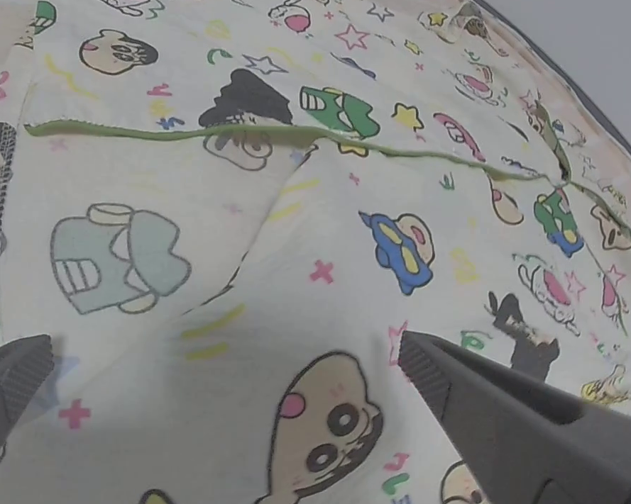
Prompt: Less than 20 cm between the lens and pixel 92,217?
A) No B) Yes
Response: B

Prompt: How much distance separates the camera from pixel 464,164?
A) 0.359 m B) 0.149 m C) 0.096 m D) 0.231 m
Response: D

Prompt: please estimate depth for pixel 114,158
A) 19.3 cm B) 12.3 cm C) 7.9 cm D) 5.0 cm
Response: B

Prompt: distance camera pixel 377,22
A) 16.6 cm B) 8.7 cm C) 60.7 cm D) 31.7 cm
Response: D

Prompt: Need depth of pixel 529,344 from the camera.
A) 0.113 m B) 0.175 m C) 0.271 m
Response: B

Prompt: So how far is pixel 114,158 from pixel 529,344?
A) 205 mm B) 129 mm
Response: A

